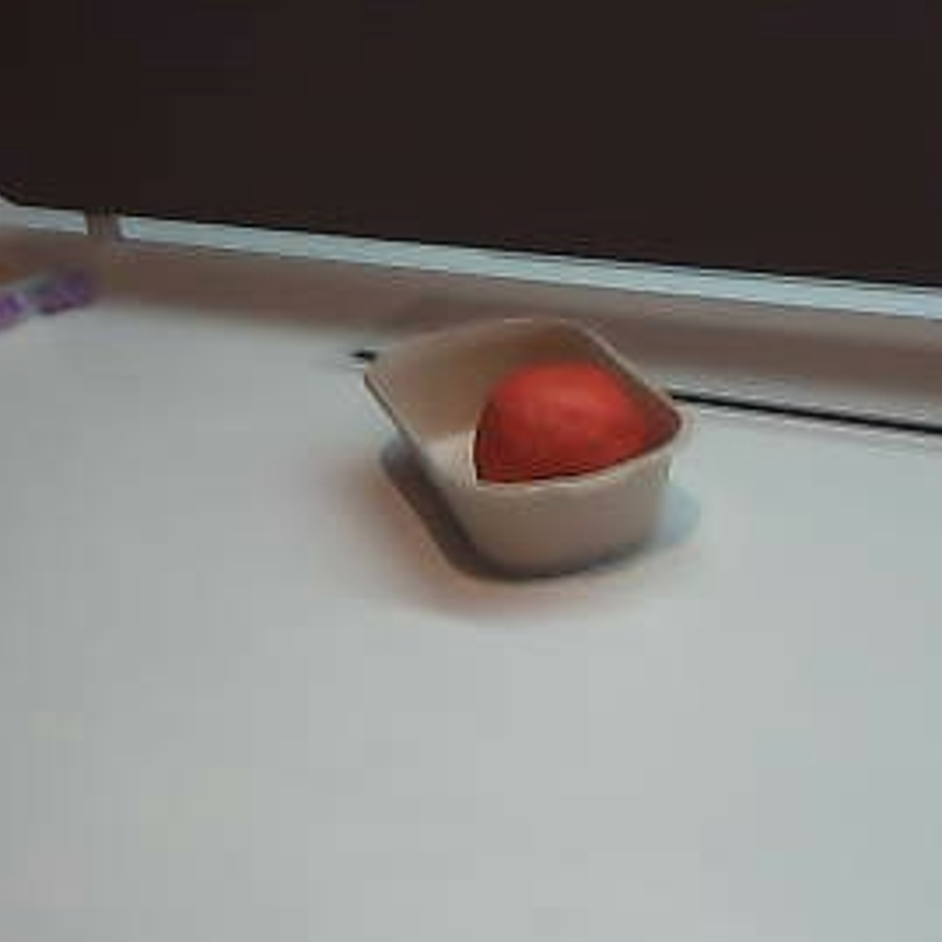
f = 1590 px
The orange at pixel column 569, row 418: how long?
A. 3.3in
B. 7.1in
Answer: A
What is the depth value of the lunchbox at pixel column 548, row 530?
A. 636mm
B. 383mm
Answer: A
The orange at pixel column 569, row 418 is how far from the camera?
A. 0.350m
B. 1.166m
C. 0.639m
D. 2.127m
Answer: C
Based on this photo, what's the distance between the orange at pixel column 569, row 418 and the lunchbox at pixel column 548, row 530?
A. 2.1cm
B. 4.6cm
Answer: B
